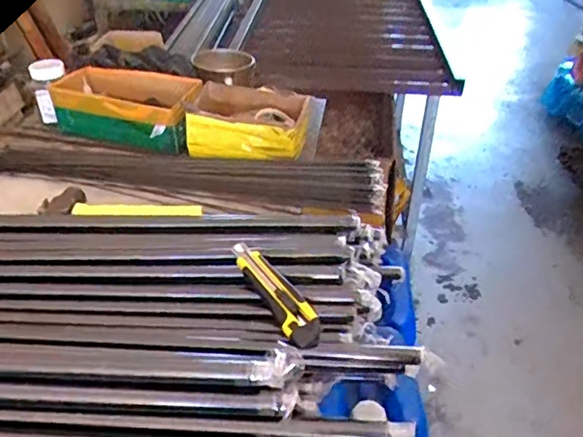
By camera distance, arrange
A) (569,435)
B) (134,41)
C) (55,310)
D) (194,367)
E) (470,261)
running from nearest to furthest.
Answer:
(194,367), (55,310), (134,41), (569,435), (470,261)

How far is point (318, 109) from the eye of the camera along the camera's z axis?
1223 millimetres

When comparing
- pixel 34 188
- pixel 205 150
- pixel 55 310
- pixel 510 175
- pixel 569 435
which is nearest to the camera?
pixel 55 310

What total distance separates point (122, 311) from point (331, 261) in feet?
0.82

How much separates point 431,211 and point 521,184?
58.2 cm

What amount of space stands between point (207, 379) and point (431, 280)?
5.021 feet

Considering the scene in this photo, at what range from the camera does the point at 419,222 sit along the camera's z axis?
223.1 centimetres

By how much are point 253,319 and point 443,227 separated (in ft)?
5.79

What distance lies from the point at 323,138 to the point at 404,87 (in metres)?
0.42

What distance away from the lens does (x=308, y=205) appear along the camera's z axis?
91.1 cm

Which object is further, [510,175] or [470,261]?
[510,175]

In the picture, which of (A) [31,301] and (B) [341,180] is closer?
(A) [31,301]

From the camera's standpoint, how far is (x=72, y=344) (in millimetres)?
585

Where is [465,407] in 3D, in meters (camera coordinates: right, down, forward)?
(0.491, 0.534, 1.567)

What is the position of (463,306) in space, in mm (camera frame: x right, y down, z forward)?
(584, 301, 1888)

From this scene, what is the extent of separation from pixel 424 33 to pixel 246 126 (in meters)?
0.92

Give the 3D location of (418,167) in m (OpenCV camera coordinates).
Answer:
(0.420, -0.167, 1.834)

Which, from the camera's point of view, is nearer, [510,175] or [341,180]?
[341,180]

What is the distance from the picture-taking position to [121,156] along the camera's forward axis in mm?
1016

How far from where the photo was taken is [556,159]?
2.69 meters

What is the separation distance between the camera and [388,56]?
65.52 inches

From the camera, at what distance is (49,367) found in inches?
22.10

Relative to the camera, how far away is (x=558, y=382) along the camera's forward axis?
166.5 cm
